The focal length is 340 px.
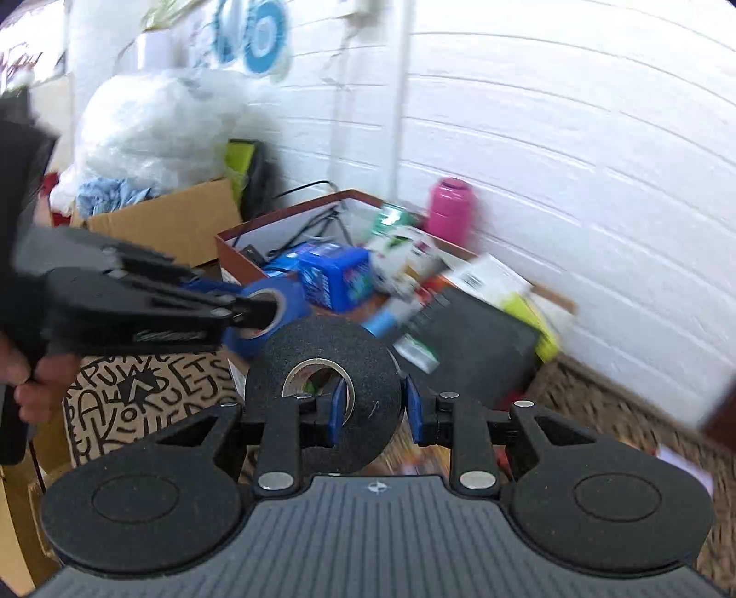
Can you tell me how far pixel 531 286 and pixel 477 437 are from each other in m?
0.358

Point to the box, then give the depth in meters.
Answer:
[230,249], 0.434 meters

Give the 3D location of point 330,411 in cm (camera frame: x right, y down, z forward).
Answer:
(-1.4, 3.3, 9.5)

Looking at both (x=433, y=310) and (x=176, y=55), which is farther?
(x=176, y=55)

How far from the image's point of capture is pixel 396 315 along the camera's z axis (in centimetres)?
35.1

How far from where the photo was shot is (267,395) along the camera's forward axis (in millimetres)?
130

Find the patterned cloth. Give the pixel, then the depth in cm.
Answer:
(138, 396), 33.2 cm

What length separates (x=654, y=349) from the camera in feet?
1.211

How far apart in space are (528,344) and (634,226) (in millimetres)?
272

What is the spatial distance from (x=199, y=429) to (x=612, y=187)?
0.473m

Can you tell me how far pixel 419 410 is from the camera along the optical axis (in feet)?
0.327

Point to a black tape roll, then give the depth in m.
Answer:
(276, 368), 0.136 m

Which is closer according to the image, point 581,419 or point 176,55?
point 581,419

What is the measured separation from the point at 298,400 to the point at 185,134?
2.394ft

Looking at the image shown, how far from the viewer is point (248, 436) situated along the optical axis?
3.19 inches

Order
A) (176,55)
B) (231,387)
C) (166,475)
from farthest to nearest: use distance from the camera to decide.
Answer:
(176,55) > (231,387) > (166,475)

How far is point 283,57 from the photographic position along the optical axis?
64.6 cm

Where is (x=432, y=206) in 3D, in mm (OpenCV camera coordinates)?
(79, -132, 485)

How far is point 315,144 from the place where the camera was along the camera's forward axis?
68.7cm

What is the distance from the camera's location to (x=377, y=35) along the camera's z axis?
47.4 cm
